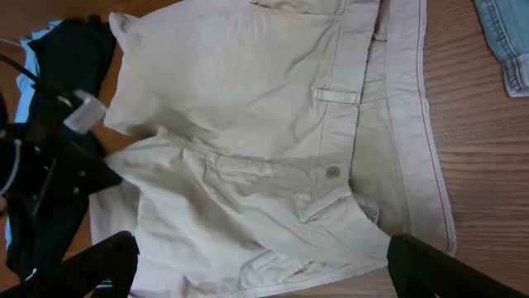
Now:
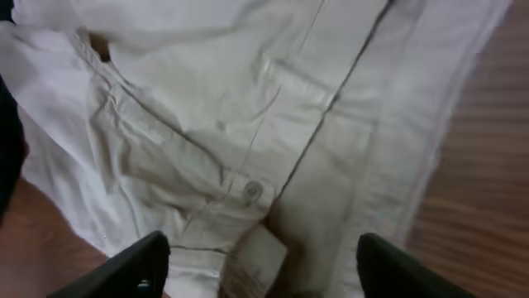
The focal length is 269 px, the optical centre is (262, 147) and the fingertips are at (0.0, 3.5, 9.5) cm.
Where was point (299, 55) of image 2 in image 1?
[332, 81]
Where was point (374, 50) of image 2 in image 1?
[372, 64]
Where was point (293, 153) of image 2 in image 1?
[349, 136]
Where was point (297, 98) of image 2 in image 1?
[339, 103]
